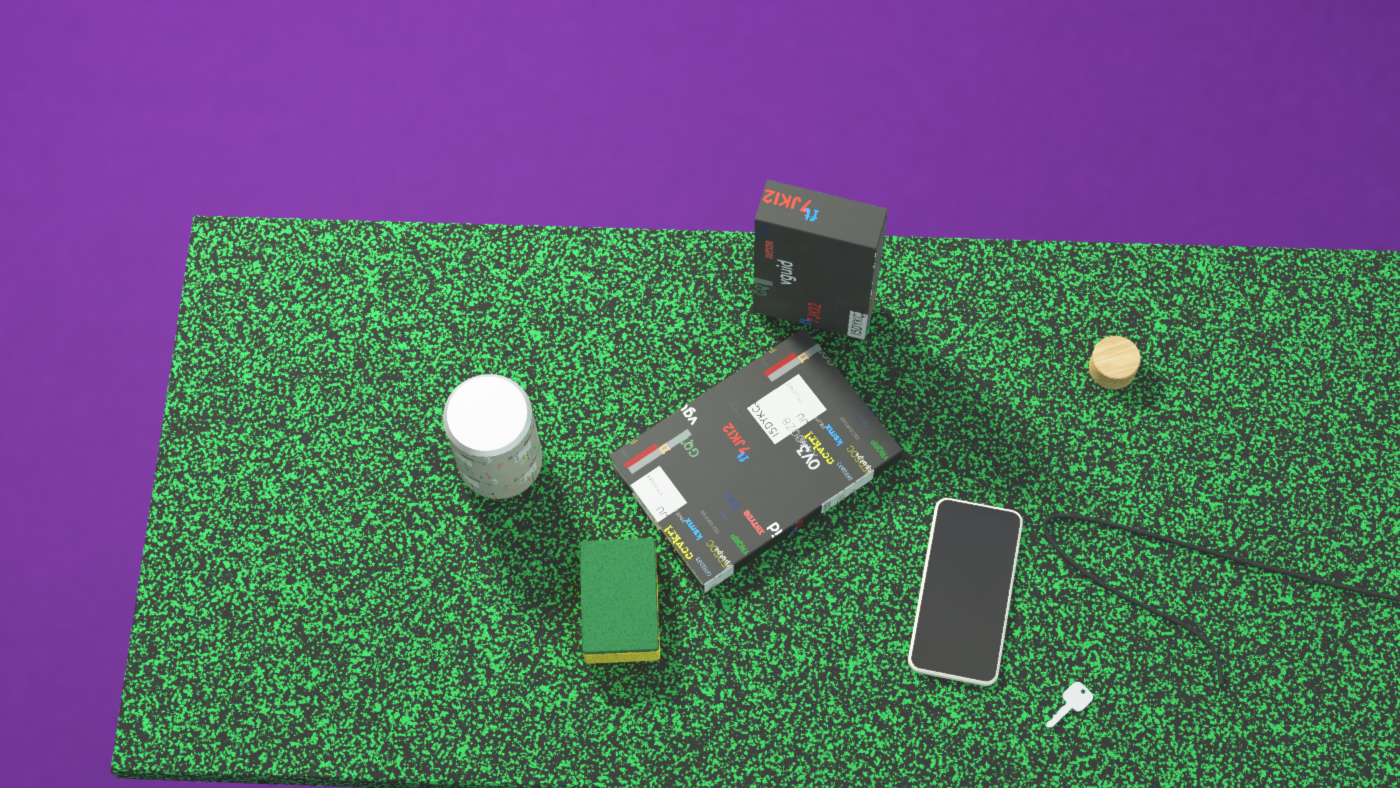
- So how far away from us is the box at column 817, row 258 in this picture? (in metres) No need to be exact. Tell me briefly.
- Looks like 1.8 m.
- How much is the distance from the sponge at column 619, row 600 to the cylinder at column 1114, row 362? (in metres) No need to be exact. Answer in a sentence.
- The distance is about 0.5 m.
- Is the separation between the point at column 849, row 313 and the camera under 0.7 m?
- No.
